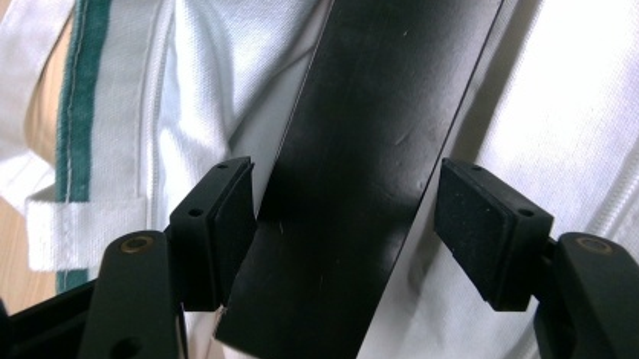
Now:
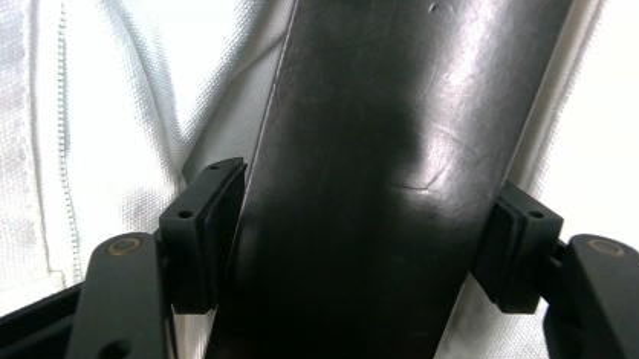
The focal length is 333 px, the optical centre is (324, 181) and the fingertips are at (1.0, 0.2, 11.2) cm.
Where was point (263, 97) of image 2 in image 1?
[293, 93]
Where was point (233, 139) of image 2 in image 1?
[266, 124]
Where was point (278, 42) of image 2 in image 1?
[308, 53]
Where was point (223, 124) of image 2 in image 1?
[262, 110]
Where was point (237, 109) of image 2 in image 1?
[272, 101]
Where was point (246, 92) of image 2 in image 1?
[281, 89]
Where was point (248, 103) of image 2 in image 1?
[281, 97]
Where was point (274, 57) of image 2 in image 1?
[304, 63]
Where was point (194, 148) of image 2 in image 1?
[241, 123]
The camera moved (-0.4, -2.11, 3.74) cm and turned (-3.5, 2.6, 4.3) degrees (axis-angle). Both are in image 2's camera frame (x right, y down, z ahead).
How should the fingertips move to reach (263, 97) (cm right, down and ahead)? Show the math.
In image 1: (293, 93)
Lens distortion: small
Without the rotation = (293, 93) rotated by (3.5, -2.6, -4.3) degrees = (270, 74)
Shift in y = 74 − 97 = -23 px
Pixels from centre = 74 − 181 = -107 px
Depth = (focal length × move down − pixels from centre × move ahead) ÷ shift = (333 × (-2.11) − (-107) × 3.74) ÷ (-23) = (-702.63 − (-400.18)) ÷ (-23) = -302.45 ÷ (-23) = 13.2 cm
Right of the camera = (x − centre x) × depth ÷ focal length = (263 − 324) × 13.2 ÷ 333 = -2.4 cm
Down from the camera = (y − centre y) × depth ÷ focal length = (97 − 181) × 13.2 ÷ 333 = -3.3 cm
From the fingertips = (right, down, depth) − fingertips = (-2.4, -3.3, 13.2) − (1.0, 0.2, 11.2) = (-3.4, -3.5, 2.0) cm
Between the fingers? no
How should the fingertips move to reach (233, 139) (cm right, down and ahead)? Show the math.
In image 1: (266, 124)
Lens distortion: small
Without the rotation = (266, 124) rotated by (3.5, -2.6, -4.3) degrees = (245, 107)
Shift in y = 107 − 139 = -32 px
Pixels from centre = 107 − 181 = -74 px
Depth = (focal length × move down − pixels from centre × move ahead) ÷ shift = (333 × (-2.11) − (-74) × 3.74) ÷ (-32) = (-702.63 − (-276.76)) ÷ (-32) = -425.87 ÷ (-32) = 13.3 cm
Right of the camera = (x − centre x) × depth ÷ focal length = (233 − 324) × 13.3 ÷ 333 = -3.6 cm
Down from the camera = (y − centre y) × depth ÷ focal length = (139 − 181) × 13.3 ÷ 333 = -1.7 cm
From the fingertips = (right, down, depth) − fingertips = (-3.6, -1.7, 13.3) − (1.0, 0.2, 11.2) = (-4.6, -1.9, 2.1) cm
Between the fingers? no
